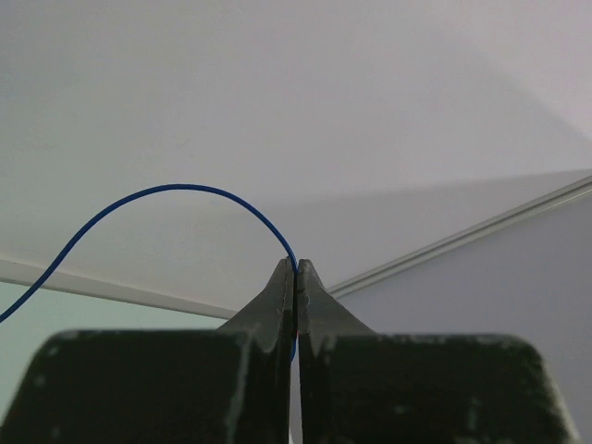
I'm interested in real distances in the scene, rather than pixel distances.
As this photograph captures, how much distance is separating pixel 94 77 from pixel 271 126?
15.5 centimetres

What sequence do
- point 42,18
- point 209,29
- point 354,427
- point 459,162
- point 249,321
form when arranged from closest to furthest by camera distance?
point 354,427 → point 249,321 → point 42,18 → point 209,29 → point 459,162

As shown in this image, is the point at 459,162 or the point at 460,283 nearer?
the point at 459,162

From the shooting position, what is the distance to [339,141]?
1.349ft

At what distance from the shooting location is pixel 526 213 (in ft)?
2.822

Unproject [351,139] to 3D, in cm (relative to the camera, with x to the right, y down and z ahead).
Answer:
(6.0, -9.8, 41.3)

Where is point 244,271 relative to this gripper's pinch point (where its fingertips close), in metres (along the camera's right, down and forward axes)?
(-0.099, 0.069, 0.522)

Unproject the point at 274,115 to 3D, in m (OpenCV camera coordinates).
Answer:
(-0.024, -0.104, 0.344)

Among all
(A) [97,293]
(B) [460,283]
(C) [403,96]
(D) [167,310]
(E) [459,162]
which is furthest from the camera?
(B) [460,283]

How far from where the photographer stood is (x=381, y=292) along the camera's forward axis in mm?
939

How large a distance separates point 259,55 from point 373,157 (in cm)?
22.4

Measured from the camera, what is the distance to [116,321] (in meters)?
0.508

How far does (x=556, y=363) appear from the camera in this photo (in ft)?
2.480

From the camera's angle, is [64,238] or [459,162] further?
[459,162]

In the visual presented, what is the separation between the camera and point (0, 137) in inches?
10.89

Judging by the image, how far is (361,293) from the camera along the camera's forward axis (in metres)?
0.957

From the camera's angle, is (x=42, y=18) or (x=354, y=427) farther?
(x=42, y=18)

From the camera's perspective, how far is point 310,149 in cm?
40.8

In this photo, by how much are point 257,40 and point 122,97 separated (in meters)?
0.113

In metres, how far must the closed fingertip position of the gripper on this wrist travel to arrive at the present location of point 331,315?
0.062

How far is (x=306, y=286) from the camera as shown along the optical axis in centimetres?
11.1

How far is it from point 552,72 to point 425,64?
0.192m

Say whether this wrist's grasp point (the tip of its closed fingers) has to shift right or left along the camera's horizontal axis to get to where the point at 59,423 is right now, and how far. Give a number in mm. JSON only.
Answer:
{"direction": "left", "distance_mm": 18}

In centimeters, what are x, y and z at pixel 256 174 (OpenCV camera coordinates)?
(-4.9, -5.8, 41.8)

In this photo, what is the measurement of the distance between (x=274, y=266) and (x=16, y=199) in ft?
1.417

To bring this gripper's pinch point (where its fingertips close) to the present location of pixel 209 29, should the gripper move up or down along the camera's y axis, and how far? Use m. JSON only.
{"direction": "up", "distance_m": 0.155}

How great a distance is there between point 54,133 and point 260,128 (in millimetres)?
173
